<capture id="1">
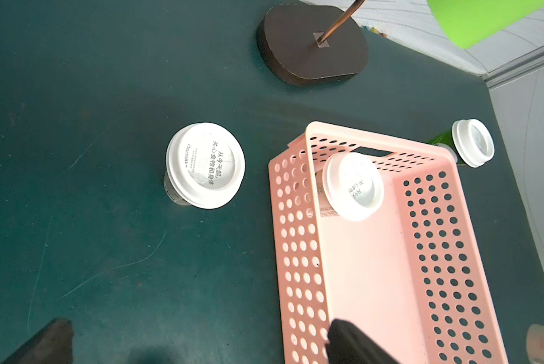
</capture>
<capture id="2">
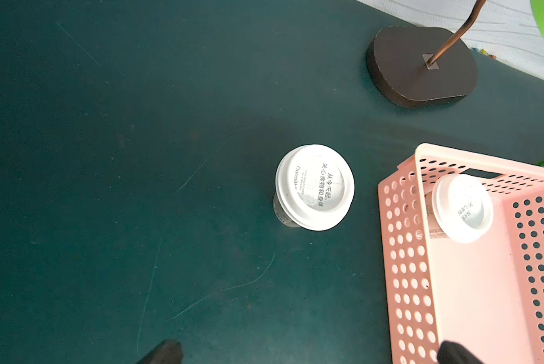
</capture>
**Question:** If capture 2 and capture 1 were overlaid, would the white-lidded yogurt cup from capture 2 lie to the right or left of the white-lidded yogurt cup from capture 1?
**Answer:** Right

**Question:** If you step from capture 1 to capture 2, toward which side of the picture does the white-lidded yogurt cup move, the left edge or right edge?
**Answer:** Right edge

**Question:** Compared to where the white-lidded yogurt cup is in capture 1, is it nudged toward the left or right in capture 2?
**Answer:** Right

